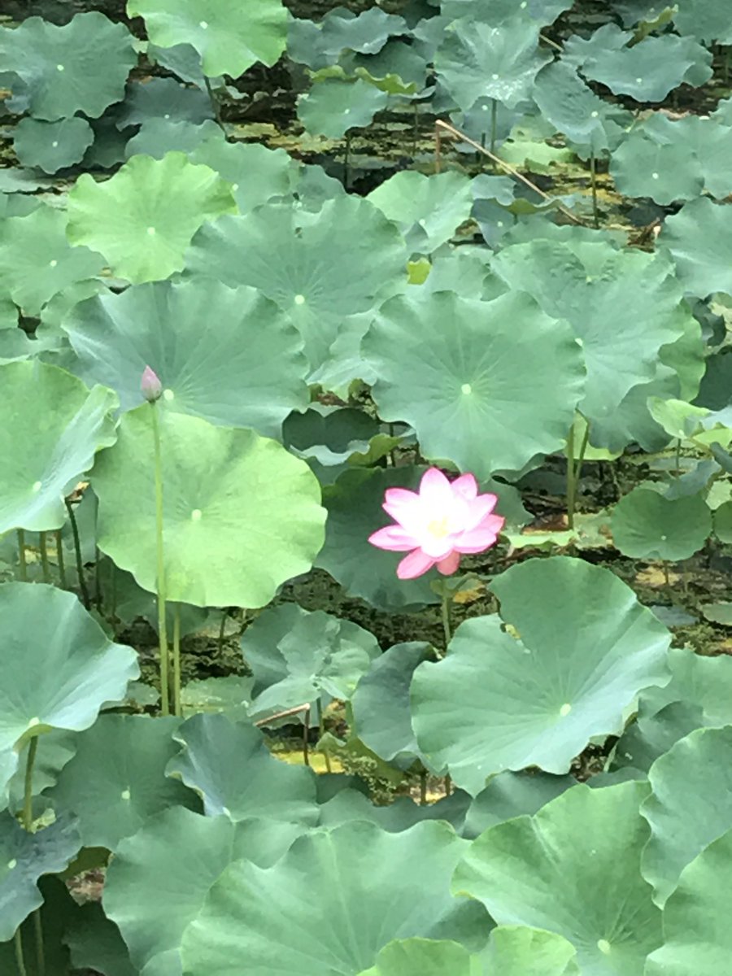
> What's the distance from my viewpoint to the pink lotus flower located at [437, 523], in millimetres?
3521 millimetres.
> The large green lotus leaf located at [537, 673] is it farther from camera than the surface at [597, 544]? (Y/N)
N.
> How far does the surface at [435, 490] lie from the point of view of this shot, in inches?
139.3 inches.
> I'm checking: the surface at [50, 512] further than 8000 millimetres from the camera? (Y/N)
N.
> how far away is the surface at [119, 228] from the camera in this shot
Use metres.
4.957 metres.
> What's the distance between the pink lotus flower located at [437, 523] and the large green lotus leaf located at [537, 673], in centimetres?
32.9 centimetres.
